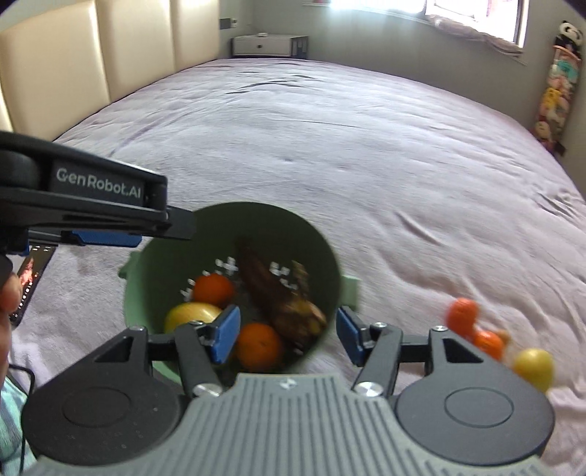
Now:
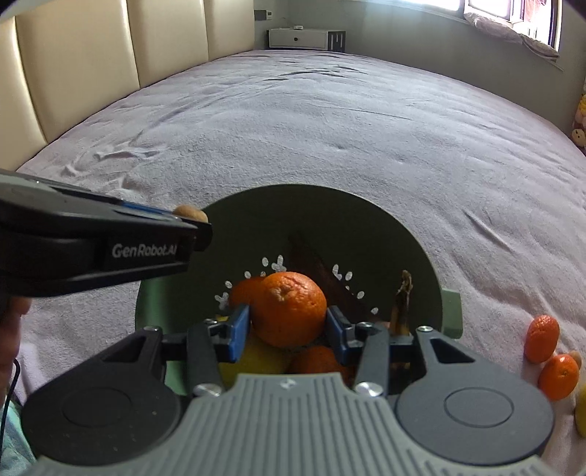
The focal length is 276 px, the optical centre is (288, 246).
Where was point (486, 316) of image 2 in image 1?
[407, 300]
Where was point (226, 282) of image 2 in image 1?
[188, 279]
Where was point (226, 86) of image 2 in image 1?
[190, 100]
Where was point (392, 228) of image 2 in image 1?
[310, 233]
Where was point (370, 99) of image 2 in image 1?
[322, 109]
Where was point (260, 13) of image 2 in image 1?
[225, 22]
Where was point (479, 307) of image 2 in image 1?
[401, 293]
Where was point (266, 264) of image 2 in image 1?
[219, 264]
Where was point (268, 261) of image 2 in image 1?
[221, 261]
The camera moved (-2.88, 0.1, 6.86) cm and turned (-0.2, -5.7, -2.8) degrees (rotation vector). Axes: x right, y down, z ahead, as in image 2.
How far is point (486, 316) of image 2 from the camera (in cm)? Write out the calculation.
Same point in image 1: (407, 300)
Lens distortion: too large to triangulate
Depth ≈ 21.2 cm
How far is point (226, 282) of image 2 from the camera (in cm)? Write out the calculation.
Same point in image 1: (188, 279)
Lens distortion: small
With the camera's turn undone = (188, 279) rotated by (0.2, 5.7, 2.8) degrees = (217, 273)
Disparity in x = 217 - 226 = -9 px, too small to triangulate
Depth ≈ 24.7 cm
